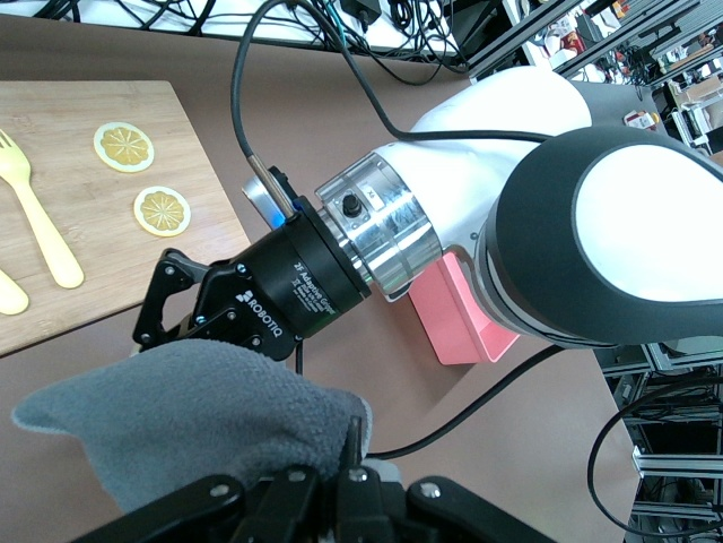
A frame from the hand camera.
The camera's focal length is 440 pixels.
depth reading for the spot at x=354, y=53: 87 centimetres
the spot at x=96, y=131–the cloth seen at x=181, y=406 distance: 45 centimetres
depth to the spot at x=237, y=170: 60 centimetres
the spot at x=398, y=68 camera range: 96 centimetres
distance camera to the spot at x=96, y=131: 48 centimetres
